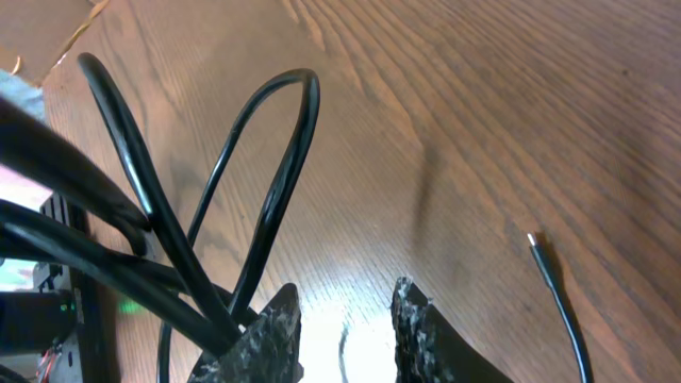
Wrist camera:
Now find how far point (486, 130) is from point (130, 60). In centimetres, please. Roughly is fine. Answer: 56 cm.
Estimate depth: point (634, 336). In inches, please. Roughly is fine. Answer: 7 in.
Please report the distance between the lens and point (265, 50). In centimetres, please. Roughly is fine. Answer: 40 cm.
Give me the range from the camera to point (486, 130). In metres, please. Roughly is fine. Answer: 0.25 m.
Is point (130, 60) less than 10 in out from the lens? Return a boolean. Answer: False
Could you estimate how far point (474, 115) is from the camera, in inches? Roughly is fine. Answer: 10 in.
